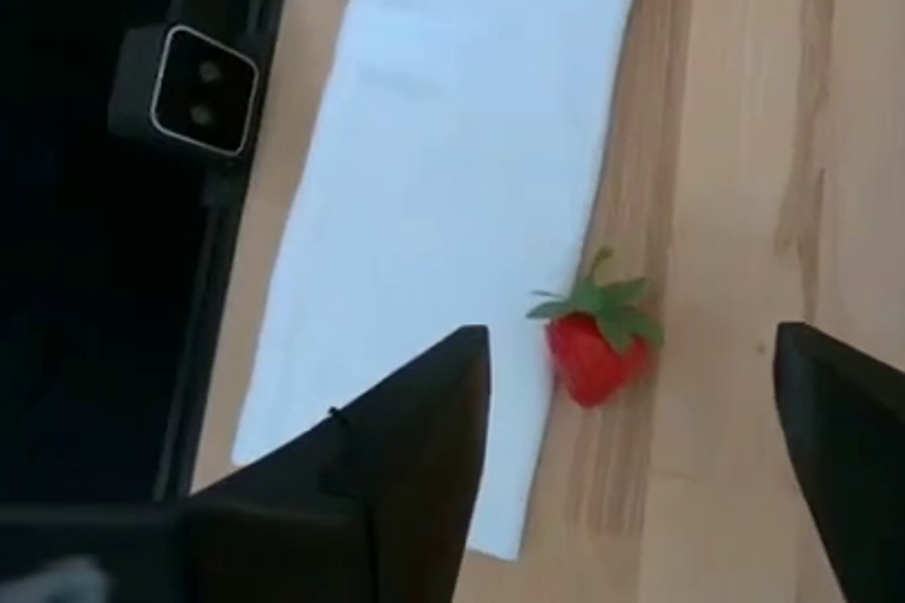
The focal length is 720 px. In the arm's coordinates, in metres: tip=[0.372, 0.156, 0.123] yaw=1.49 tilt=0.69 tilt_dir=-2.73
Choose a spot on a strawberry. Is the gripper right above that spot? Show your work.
Strawberry: at (594, 354)
Spot straight below the gripper: (743, 377)
Gap right in the image ≈ -0.040 m
Gap up in the image ≈ 0.007 m
Image right, in the arm's axes = (cos(yaw), sin(yaw)) = (cos(1.49), sin(1.49)) = (0.081, 0.997)
Image up, in the arm's axes = (-sin(yaw), cos(yaw)) = (-0.997, 0.081)
Move = gap right * image right + gap up * image up = -0.040 * (0.081, 0.997) + 0.007 * (-0.997, 0.081) = (-0.010, -0.039) m
New position = tip + move = (0.372, 0.156) + (-0.010, -0.039) = (0.362, 0.117) m
Length of the move = sqrt((-0.010)^2 + (-0.039)^2) = 0.040 m
Lined up (within 0.02 m)? 0.040 >= 0.02, so no
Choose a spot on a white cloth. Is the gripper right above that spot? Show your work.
White cloth: at (431, 162)
Spot straight below the gripper: (743, 377)
Gap right in the image ≈ -0.109 m
Gap up in the image ≈ 0.079 m
Image right, in the arm's axes = (cos(yaw), sin(yaw)) = (cos(1.49), sin(1.49)) = (0.081, 0.997)
Image up, in the arm's axes = (-sin(yaw), cos(yaw)) = (-0.997, 0.081)
Move = gap right * image right + gap up * image up = -0.109 * (0.081, 0.997) + 0.079 * (-0.997, 0.081) = (-0.088, -0.102) m
New position = tip + move = (0.372, 0.156) + (-0.088, -0.102) = (0.284, 0.054) m
Length of the move = sqrt((-0.088)^2 + (-0.102)^2) = 0.135 m
Lined up (within 0.02 m)? 0.135 >= 0.02, so no
